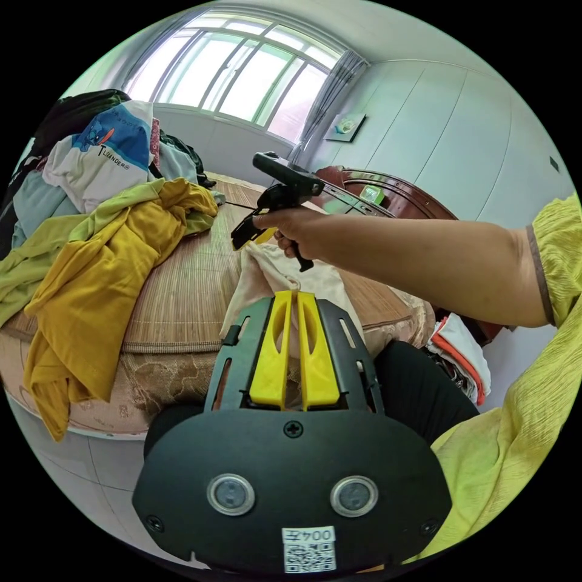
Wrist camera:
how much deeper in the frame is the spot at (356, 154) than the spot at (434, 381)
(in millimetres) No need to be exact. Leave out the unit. 1581
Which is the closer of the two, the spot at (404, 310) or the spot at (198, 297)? spot at (198, 297)
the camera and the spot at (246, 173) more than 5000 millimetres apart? no
